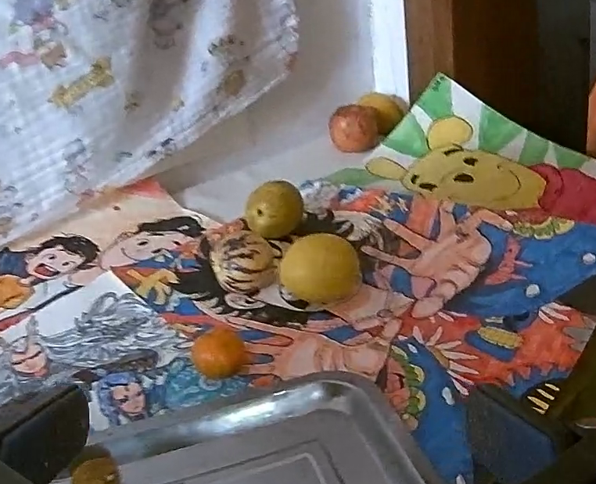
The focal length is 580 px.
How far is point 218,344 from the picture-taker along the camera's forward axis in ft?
1.288

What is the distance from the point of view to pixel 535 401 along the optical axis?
340 mm

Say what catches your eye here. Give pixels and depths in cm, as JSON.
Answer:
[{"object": "small orange", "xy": [217, 351], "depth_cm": 39.0}, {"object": "metal tray", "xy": [333, 400], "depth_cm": 35.7}, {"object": "small brown fruit", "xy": [96, 481], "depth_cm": 29.4}, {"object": "green-yellow fruit", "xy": [271, 207], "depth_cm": 54.1}]

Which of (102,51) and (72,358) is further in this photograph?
(102,51)

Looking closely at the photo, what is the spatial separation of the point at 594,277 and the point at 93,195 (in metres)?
0.497

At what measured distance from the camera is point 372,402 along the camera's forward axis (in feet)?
1.115

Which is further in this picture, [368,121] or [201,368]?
[368,121]

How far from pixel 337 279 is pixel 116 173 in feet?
0.995

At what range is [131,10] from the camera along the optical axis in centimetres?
54.8

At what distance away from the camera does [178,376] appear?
1.323ft

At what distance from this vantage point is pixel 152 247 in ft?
1.904

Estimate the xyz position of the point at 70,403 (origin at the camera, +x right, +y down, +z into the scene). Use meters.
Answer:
(-0.048, 0.034, 0.113)

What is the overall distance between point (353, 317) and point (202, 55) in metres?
0.354

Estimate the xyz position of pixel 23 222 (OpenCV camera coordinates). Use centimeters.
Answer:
(-28.5, -2.1, 56.1)

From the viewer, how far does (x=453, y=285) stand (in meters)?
0.462

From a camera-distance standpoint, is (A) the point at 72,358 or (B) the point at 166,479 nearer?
(B) the point at 166,479

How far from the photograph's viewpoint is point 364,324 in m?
0.438

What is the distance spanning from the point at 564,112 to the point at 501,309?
1.844ft
